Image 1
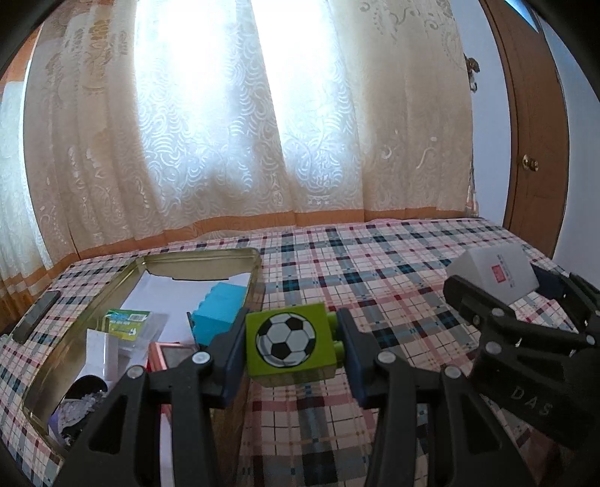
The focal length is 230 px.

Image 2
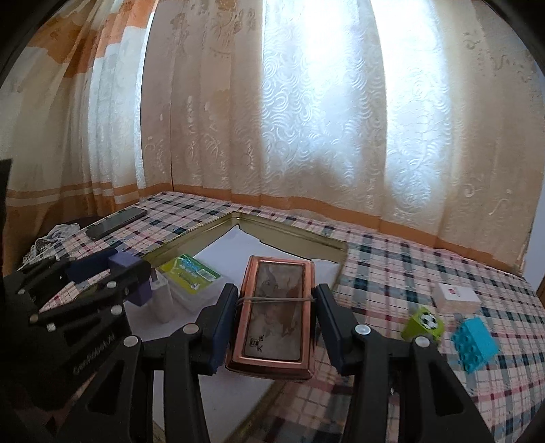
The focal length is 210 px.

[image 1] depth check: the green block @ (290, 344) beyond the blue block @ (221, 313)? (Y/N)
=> N
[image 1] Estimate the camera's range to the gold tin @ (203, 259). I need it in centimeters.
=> around 29.7 centimeters
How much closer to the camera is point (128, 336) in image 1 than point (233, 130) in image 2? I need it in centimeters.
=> 26.7 centimeters
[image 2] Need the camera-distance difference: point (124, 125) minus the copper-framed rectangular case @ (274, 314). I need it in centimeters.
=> around 42.5 centimeters
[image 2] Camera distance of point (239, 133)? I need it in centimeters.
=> around 43.6 centimeters
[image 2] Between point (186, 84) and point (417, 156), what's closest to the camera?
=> point (417, 156)
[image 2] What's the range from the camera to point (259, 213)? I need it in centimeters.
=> around 48.3 centimeters
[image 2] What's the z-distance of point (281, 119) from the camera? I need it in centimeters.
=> around 39.4 centimeters
